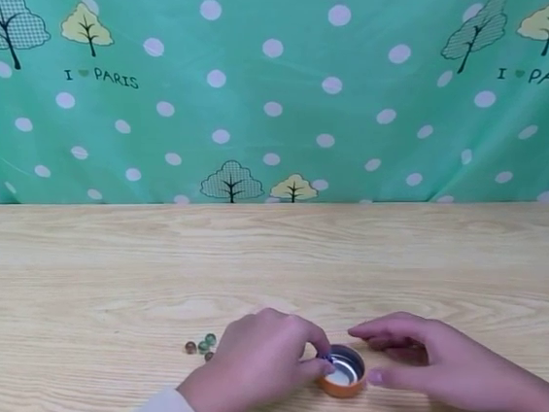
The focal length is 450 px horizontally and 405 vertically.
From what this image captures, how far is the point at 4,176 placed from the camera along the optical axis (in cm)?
72.1

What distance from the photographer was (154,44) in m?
0.565

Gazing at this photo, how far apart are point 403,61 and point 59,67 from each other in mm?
465

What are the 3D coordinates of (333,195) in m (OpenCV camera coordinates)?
(0.095, -0.021, 0.783)

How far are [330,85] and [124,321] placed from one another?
44.0 cm

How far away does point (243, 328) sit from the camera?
18.13 inches

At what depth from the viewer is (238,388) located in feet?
1.329

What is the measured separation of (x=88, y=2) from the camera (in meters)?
0.523

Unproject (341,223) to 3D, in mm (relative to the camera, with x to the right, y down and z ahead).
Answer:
(105, 30, 762)

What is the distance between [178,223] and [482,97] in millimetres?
497

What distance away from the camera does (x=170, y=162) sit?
70.9cm

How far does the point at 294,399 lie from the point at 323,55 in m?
0.452

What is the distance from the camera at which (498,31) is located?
2.064 feet

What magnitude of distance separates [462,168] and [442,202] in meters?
0.079

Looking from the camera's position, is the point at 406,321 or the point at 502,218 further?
the point at 502,218

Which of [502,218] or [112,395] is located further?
[502,218]

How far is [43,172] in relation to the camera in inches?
28.34

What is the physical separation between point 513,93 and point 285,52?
1.062ft

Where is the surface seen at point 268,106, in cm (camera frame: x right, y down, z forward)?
(-0.8, -15.9, 64.7)

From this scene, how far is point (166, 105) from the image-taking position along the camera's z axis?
24.57 inches
